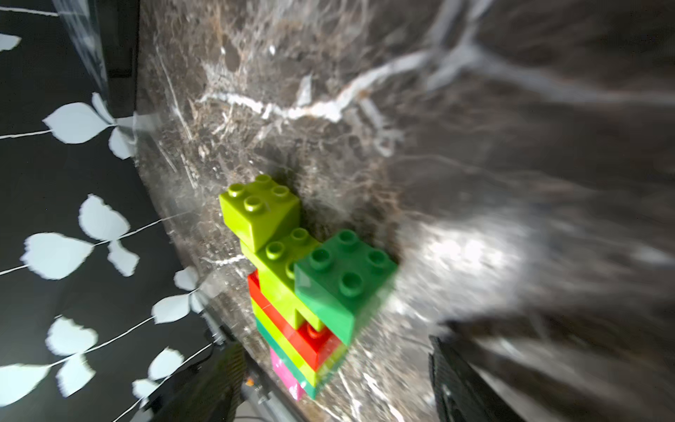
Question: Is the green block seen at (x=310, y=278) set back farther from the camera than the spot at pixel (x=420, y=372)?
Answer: no

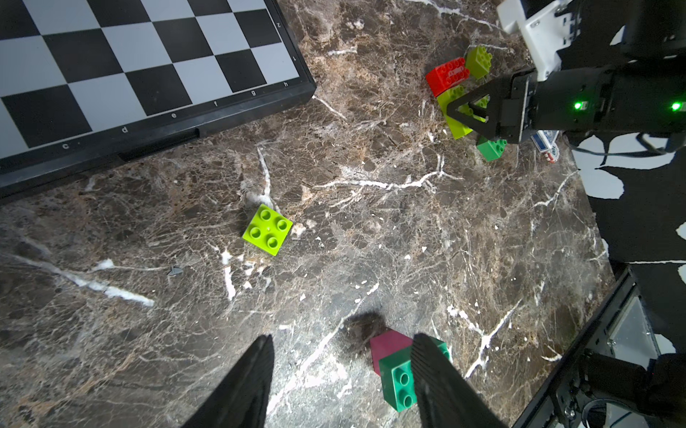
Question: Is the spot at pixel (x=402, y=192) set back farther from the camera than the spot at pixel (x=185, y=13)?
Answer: yes

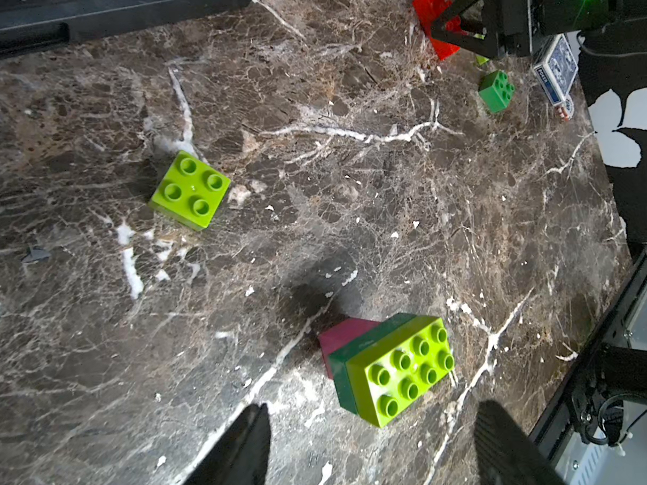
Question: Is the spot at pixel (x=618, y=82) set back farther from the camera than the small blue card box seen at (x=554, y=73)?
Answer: yes

